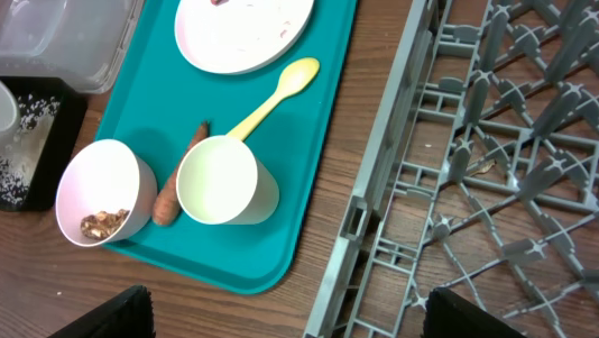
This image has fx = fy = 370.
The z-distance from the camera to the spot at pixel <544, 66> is 31.5 cm.
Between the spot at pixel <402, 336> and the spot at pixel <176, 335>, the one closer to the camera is the spot at pixel <402, 336>.
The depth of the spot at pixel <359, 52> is 39.3 cm.
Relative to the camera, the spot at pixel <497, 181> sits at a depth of 31.0 cm.
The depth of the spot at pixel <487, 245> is 30.1 cm.
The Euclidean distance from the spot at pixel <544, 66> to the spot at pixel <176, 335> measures 42.7 cm.
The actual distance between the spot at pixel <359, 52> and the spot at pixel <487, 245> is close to 22.7 cm.
